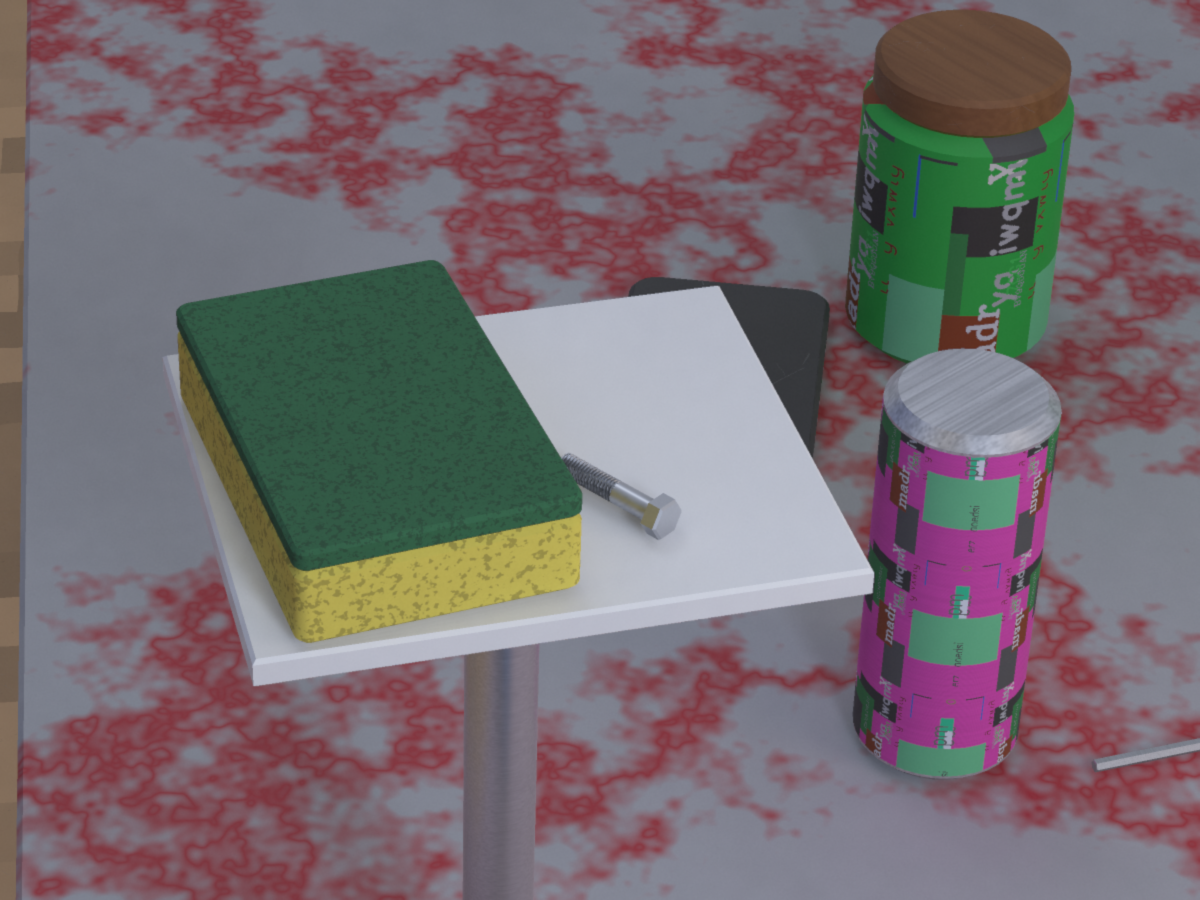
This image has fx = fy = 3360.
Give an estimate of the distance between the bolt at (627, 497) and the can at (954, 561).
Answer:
224 millimetres.
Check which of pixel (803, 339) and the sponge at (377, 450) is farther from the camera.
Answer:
Pixel (803, 339).
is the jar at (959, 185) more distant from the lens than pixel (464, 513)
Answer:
Yes.
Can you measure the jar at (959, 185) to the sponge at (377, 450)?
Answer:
455 millimetres.
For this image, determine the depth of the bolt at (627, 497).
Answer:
804 millimetres.
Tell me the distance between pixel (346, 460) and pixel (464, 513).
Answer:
34 millimetres.
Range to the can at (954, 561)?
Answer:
1004 millimetres.
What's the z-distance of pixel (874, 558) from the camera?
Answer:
1027 millimetres.
